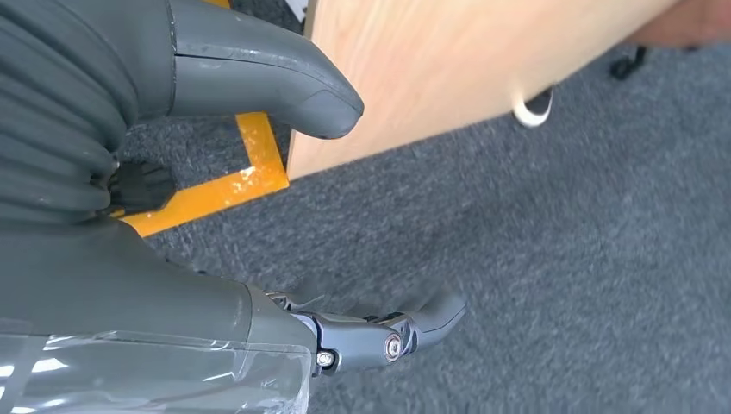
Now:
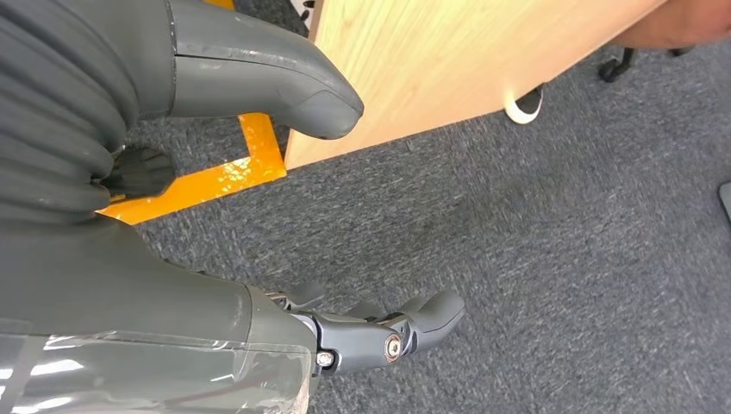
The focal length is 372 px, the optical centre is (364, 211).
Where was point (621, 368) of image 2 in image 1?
[642, 379]
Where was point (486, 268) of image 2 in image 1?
[497, 277]
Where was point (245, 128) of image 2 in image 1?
[246, 139]
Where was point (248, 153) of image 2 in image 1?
[249, 165]
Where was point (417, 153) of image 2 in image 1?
[423, 159]
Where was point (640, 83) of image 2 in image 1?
[654, 80]
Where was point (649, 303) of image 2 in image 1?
[669, 309]
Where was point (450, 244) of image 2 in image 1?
[459, 253]
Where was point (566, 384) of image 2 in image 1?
[584, 397]
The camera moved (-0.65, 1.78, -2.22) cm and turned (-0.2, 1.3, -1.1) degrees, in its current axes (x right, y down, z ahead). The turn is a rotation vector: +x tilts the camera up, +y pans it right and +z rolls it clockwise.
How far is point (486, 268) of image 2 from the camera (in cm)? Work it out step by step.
Match in image 1: (497, 277)
Lens distortion: small
With the camera's turn undone = (497, 277) rotated by (0.2, -1.3, 1.1) degrees = (486, 278)
Shift in y = 278 − 268 = 10 px
Pixels from centre = 278 − 211 = 67 px
Depth = (focal length × move down − pixels from centre × move ahead) / shift = (372 × 1.78 − 67 × (-2.22)) / 10 = (662.16 − (-148.74)) / 10 = 810.9 / 10 = 81.1 cm
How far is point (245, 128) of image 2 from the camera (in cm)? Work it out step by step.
Match in image 1: (246, 139)
Lens distortion: small
With the camera's turn undone = (246, 139) rotated by (0.2, -1.3, 1.1) degrees = (238, 135)
Shift in x = 238 − 245 = -7 px, too small to triangulate
Depth ≈ 74.8 cm
